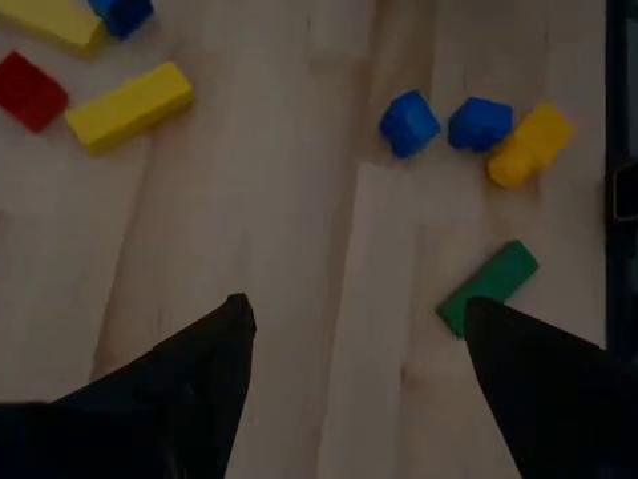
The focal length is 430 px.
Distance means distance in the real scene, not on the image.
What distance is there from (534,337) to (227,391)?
6.0cm

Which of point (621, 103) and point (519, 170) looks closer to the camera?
point (519, 170)

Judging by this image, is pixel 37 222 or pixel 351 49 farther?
pixel 351 49

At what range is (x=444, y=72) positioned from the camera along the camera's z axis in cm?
32.6

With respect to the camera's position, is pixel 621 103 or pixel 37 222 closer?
pixel 37 222

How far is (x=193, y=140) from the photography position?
28.4 cm

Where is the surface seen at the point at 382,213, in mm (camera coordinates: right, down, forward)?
(43, -18, 295)

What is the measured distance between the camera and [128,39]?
29.1 centimetres

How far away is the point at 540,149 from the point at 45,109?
0.317m

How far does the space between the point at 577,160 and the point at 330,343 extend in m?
0.240

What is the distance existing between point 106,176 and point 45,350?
10.8cm

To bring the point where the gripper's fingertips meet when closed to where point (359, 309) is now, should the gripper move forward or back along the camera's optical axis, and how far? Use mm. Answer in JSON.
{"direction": "forward", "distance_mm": 170}

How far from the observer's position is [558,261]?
1.016 ft

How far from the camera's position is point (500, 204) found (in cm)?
31.1

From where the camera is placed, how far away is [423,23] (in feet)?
1.088

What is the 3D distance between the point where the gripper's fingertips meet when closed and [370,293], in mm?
175

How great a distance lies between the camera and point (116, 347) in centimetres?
25.1

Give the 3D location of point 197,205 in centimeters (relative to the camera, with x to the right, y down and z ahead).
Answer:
(-7.7, -2.2, 27.6)

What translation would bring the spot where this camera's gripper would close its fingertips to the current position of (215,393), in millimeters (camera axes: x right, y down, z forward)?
(-30, 8, -32)

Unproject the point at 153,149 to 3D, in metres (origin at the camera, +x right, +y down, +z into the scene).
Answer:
(-0.106, -0.058, 0.278)

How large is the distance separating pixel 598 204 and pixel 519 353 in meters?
0.304

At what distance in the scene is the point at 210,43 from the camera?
300 millimetres

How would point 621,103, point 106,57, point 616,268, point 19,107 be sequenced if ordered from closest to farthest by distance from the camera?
point 19,107 < point 106,57 < point 616,268 < point 621,103

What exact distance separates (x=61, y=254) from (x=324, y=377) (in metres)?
0.175

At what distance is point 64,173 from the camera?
26.7 cm

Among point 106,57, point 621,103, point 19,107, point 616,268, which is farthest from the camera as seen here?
point 621,103

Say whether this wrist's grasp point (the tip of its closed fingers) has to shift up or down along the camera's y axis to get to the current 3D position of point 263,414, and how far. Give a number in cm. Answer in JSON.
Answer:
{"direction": "down", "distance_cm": 8.5}
